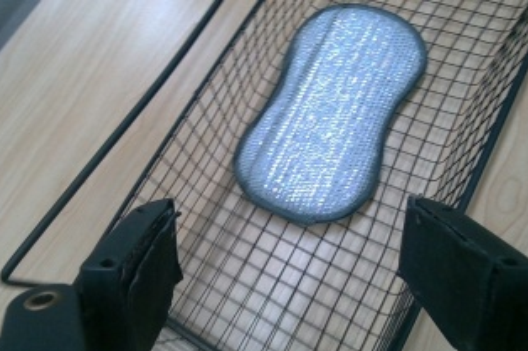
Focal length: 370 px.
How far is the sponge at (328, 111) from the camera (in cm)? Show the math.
Actual span ≈ 8.3 cm
Opposite edges: (277, 85), (384, 139)
Span in the image = √((384 - 277)² + (139 - 85)²) = 120 px
Depth = focal length × actual span / span in the image = 370 × 8.3 / 120 = 25.6 cm
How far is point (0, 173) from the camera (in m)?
0.316
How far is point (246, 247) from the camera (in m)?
0.245
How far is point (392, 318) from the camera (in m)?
0.210
